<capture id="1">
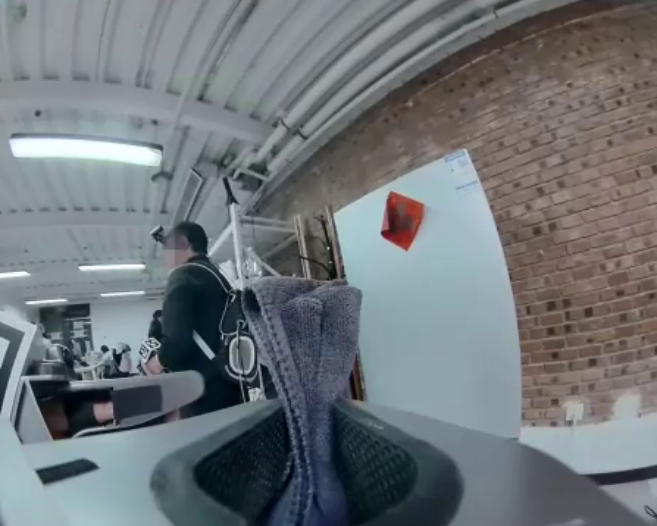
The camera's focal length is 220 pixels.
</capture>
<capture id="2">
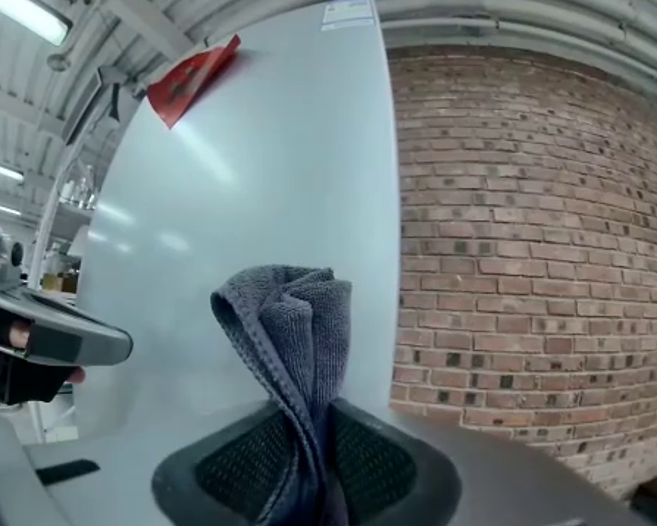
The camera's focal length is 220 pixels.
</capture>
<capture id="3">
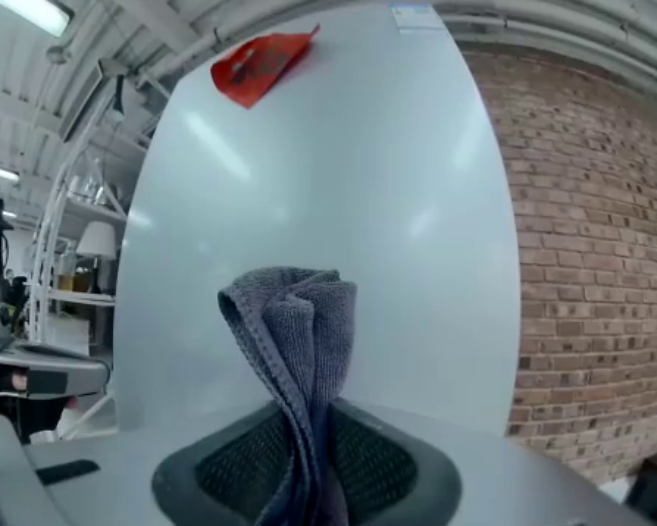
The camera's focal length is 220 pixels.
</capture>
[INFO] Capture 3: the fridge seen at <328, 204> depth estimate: 0.5 feet
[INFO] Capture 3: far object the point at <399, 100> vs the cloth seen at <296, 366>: The point at <399, 100>
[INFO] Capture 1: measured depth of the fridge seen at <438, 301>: 2.0 feet
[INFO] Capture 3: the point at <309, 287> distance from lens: 0.4 feet
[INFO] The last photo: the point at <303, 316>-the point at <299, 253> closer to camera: The point at <303, 316>
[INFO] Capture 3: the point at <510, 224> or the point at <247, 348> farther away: The point at <510, 224>
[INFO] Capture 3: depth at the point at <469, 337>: 0.4 feet
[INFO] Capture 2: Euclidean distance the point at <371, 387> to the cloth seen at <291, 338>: 0.2 feet
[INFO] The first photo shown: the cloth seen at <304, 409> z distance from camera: 0.3 feet
